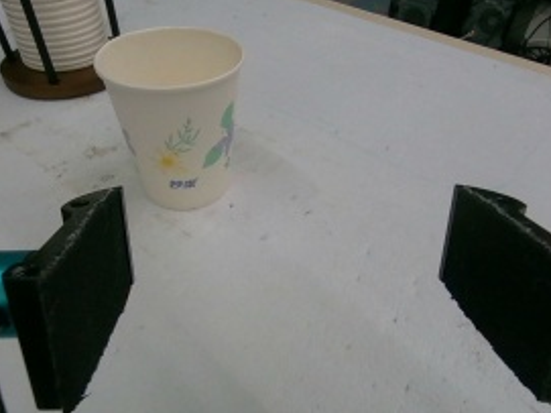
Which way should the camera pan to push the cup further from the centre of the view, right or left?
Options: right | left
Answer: right
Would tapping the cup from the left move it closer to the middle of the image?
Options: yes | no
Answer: yes
